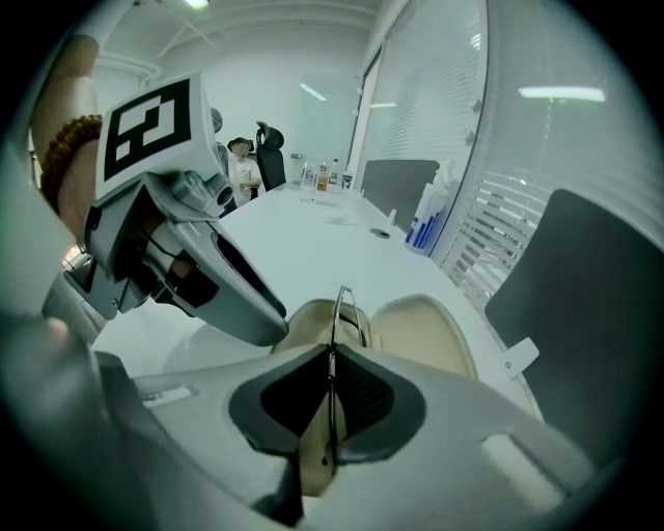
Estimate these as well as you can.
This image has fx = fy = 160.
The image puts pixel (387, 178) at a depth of 0.685 m.
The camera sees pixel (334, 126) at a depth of 1.851 m.
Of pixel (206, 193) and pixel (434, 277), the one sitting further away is pixel (434, 277).
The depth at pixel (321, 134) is 1.931 m.
